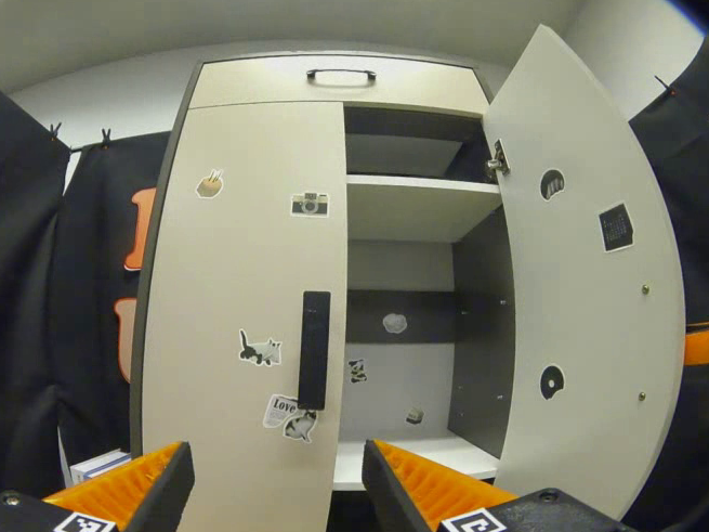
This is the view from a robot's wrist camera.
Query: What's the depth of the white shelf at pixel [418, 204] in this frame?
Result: 53.8cm
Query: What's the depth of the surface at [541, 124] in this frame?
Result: 35.3cm
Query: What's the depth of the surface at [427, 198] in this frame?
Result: 51.9cm
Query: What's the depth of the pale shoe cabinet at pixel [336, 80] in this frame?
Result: 53.4cm
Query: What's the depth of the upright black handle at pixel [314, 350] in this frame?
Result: 36.8cm
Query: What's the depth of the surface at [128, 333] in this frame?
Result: 85.1cm
